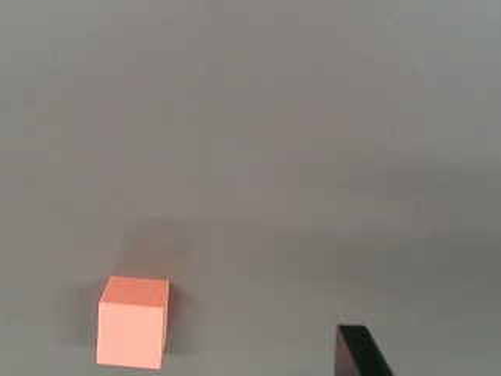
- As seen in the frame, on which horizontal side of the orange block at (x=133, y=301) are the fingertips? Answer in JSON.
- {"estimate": "right"}
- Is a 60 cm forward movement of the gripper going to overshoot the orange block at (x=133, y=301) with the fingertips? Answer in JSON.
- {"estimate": true}
